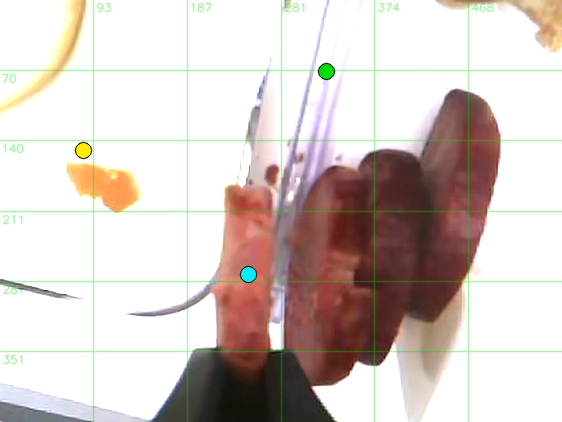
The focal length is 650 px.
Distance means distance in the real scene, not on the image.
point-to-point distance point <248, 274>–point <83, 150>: 112 millimetres
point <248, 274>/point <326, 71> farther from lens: point <326, 71>
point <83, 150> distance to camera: 206 millimetres
